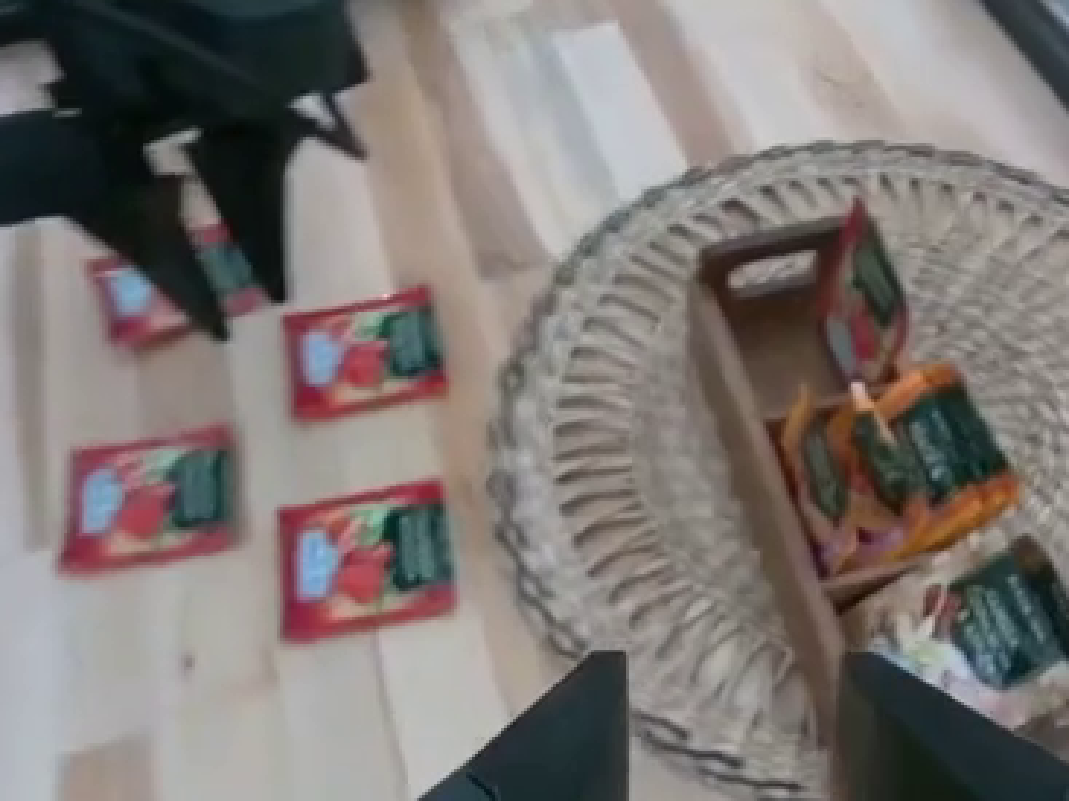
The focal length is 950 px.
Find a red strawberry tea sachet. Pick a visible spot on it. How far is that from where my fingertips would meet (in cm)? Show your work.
Where the fingertips would meet: at (734, 681), depth: about 10.9 cm
Red strawberry tea sachet: at (365, 546), depth: about 41.4 cm
Forward = object depth - fingertip depth = 41.4 - 10.9 = 30.5 cm
Right of the fingertips: about -13.2 cm
Down from the fingertips: about -0.7 cm
Straight-line distance = sqrt(forward^2 + right^2 + down^2) = sqrt(30.5^2 + (-13.2)^2 + (-0.7)^2) = 33.2 cm
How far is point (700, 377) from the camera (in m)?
0.45
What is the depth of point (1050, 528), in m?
0.42
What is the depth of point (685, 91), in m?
0.56
